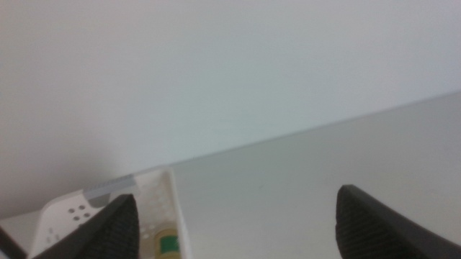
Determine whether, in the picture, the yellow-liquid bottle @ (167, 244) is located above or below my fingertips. below
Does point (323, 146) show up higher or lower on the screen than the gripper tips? higher
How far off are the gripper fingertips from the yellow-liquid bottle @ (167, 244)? 38.5 cm
